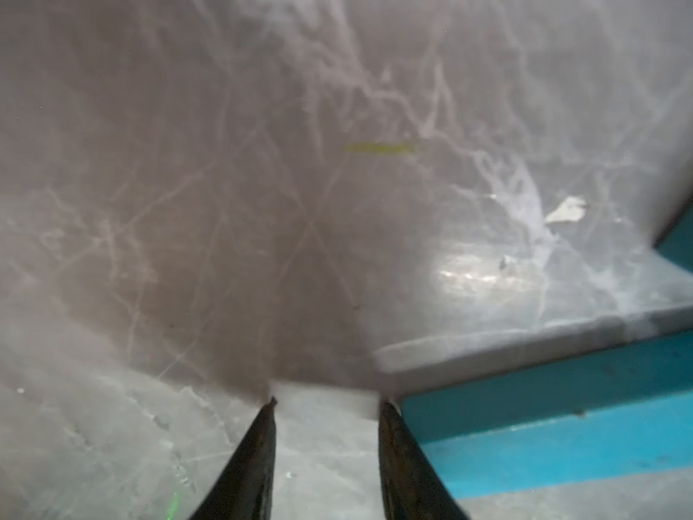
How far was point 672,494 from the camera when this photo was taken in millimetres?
112

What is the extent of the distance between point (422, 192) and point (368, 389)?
6.1cm

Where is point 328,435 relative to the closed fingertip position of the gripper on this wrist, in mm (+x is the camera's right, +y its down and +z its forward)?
(-1, 10, 10)

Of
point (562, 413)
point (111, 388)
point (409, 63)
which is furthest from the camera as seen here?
point (111, 388)

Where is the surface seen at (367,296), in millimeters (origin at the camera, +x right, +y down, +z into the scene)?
(5, 9, 78)

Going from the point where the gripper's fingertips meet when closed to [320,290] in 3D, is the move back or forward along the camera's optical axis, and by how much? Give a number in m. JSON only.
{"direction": "back", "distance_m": 0.018}

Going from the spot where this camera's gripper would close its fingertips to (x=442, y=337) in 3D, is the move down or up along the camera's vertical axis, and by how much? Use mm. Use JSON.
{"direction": "up", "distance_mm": 29}

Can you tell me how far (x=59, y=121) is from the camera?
0.195 feet

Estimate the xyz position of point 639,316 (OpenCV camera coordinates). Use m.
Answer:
(0.074, 0.013, 0.078)

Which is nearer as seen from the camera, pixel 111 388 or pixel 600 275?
pixel 600 275

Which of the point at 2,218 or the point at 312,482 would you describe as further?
the point at 312,482

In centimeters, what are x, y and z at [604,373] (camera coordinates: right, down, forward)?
(6.4, 2.7, 7.7)

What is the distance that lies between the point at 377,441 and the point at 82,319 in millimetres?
104

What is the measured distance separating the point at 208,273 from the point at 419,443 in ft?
0.238

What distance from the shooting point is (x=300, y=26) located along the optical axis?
0.170 feet

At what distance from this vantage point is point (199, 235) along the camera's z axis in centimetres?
7.1

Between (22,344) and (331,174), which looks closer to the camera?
(331,174)

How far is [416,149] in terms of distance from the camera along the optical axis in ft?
0.200

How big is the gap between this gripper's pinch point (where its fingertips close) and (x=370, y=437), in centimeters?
1.9

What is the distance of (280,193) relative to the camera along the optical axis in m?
0.066

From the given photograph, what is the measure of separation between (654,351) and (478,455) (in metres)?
0.050

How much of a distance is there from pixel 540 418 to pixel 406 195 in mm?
61

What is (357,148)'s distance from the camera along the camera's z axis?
6.1 cm

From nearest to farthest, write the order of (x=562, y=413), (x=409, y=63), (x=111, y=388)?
1. (x=409, y=63)
2. (x=562, y=413)
3. (x=111, y=388)

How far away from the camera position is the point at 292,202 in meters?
0.067

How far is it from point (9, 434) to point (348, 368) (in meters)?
0.149

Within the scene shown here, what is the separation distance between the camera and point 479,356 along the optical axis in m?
0.086
